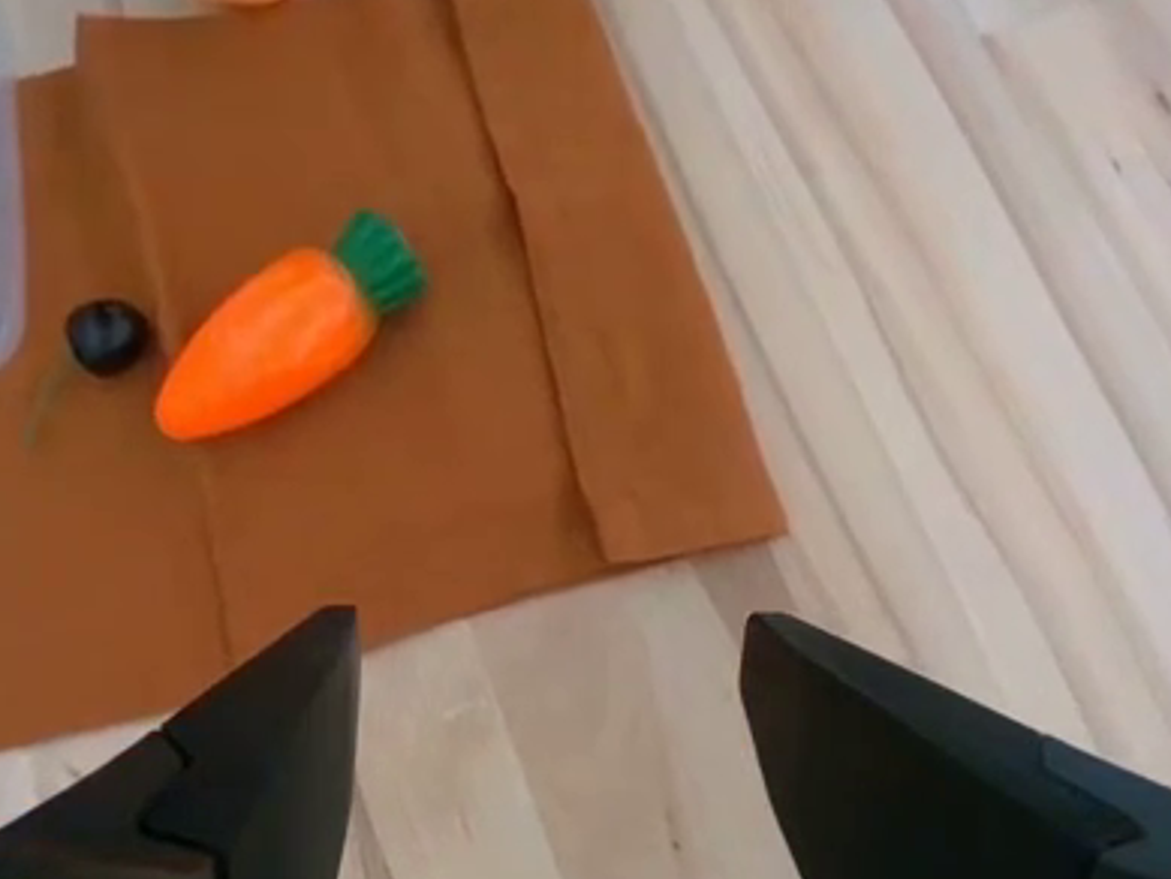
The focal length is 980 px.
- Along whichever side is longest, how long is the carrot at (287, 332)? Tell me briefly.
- I'd guess 0.092 meters.
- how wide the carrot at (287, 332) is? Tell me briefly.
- It's about 0.037 meters across.
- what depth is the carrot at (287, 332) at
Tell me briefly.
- It's about 0.290 meters away.
